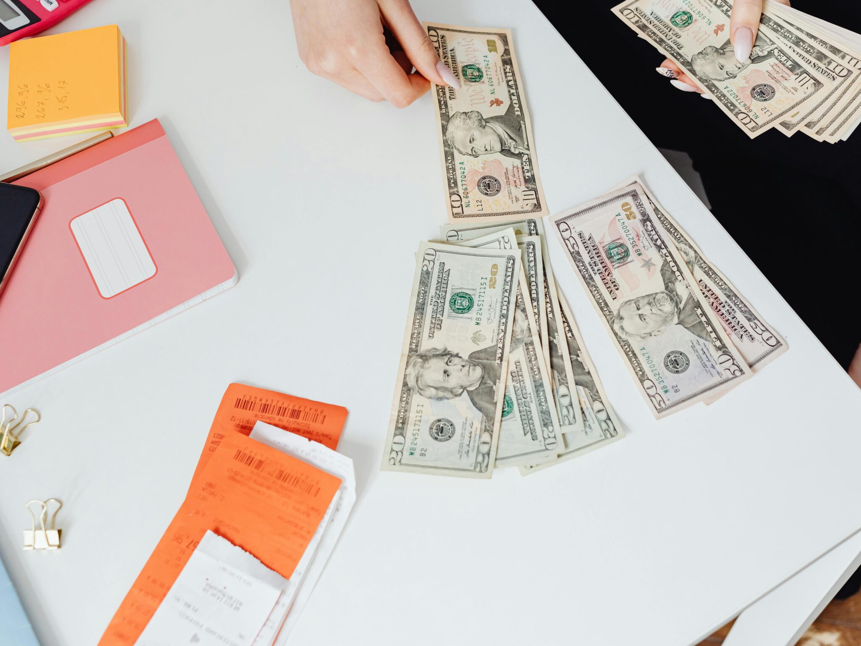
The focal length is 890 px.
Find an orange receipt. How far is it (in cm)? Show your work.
Position in the image: (274, 415)
Opposite edges: (212, 424), (347, 413)
Size in pixels = √((347 − 212)² + (424 − 413)²) = 135 px
Physical size ≈ 8.5 cm
Depth = focal length × physical size ÷ size in pixels = 890 × 8.5 ÷ 135 = 56.0 cm
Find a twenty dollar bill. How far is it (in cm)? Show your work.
Position in the image: (454, 362)
Opposite edges: (434, 472), (473, 248)
Size in pixels = √((473 − 434)² + (472 − 248)²) = 227 px
Physical size ≈ 14.6 cm
Depth = focal length × physical size ÷ size in pixels = 890 × 14.6 ÷ 227 = 57.2 cm
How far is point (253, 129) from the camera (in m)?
0.642
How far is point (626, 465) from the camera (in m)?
0.537
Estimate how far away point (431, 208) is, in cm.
61.4
